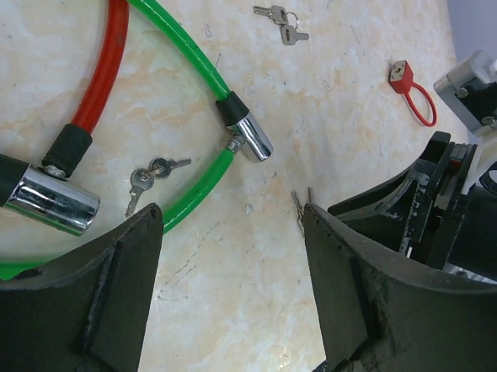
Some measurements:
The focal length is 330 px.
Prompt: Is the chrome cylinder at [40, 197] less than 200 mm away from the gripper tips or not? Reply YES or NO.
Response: YES

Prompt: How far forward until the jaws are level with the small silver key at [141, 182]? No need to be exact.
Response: Around 49 mm

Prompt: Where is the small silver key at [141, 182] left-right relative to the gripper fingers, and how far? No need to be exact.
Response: Left by 60 mm

